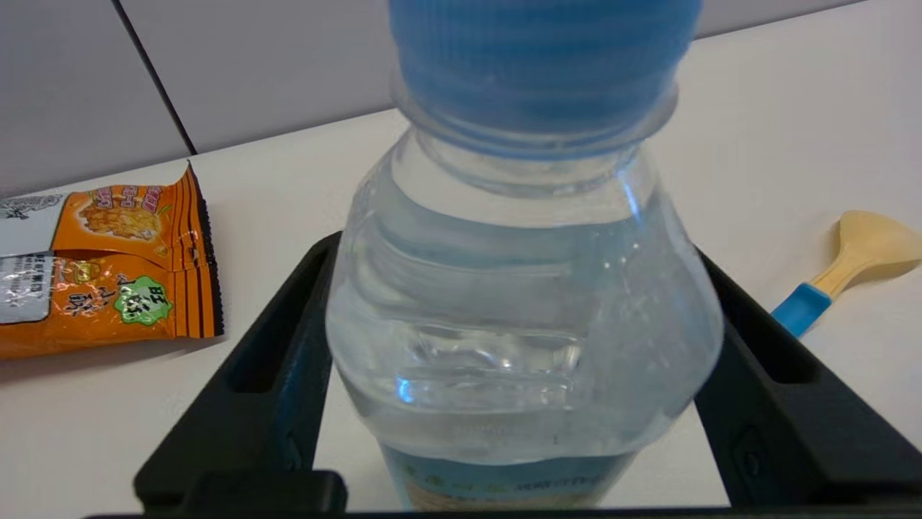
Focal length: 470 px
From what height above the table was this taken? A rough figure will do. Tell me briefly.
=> It's 18 cm up.
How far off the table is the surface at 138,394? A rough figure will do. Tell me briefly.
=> It's 0 cm up.
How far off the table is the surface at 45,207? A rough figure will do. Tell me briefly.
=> Its height is 4 cm.
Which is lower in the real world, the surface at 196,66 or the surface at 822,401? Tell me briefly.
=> The surface at 196,66 is lower.
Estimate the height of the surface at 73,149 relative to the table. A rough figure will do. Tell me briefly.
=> Its height is 2 cm.
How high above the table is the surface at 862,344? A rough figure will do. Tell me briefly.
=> Its height is 0 cm.
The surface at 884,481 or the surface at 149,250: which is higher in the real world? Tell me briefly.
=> It's the surface at 884,481.
